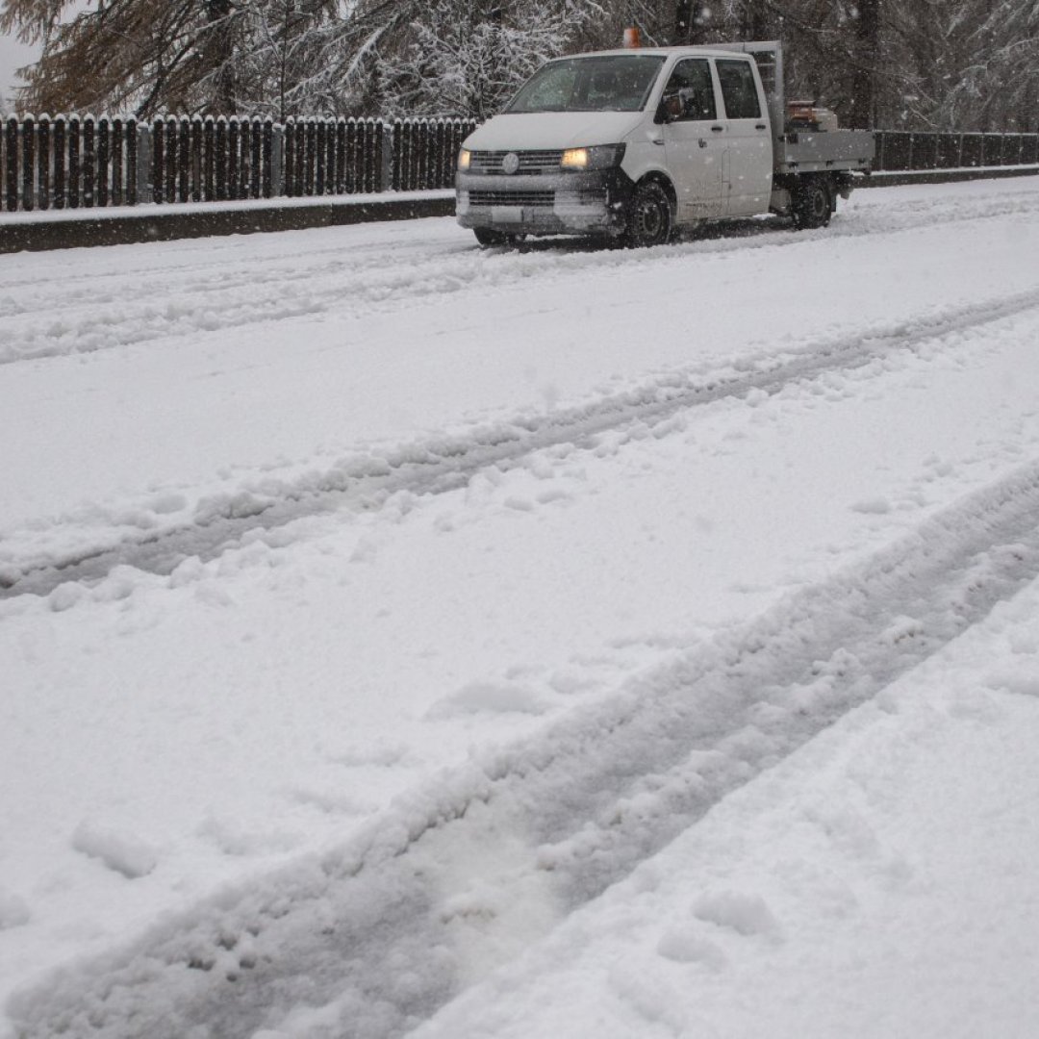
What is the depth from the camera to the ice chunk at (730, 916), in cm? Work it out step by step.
Opposite edges: (692, 911), (778, 926)
Actual size across the view ≈ 15.1 cm
Size in the image = √((778 − 692)² + (926 − 911)²) = 87 px
Focal length ≈ 1320 px
Depth = focal length × actual size / size in the image = 1320 × 15.1 / 87 = 229.1 cm
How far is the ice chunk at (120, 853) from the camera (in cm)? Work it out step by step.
Opposite edges: (76, 828), (154, 868)
Actual size across the view ≈ 16.2 cm
Size in the image = √((154 − 76)² + (868 − 828)²) = 88 px
Depth = focal length × actual size / size in the image = 1320 × 16.2 / 88 = 243.0 cm
